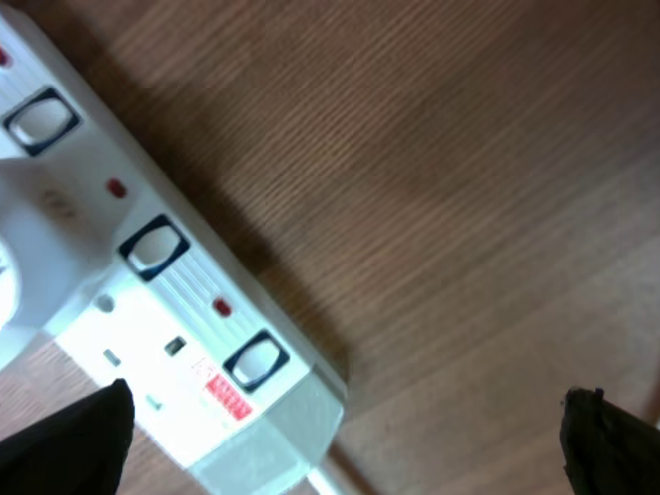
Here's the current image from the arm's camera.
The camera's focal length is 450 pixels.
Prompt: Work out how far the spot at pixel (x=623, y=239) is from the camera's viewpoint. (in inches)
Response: 6 inches

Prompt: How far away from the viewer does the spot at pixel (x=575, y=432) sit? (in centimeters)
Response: 9 centimeters

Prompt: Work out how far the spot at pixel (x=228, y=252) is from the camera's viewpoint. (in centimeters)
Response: 17 centimeters

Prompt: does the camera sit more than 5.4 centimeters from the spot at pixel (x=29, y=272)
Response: yes

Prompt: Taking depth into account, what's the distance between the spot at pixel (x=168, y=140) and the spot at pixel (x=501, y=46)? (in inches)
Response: 5 inches

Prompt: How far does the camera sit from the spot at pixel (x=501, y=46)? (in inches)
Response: 6 inches

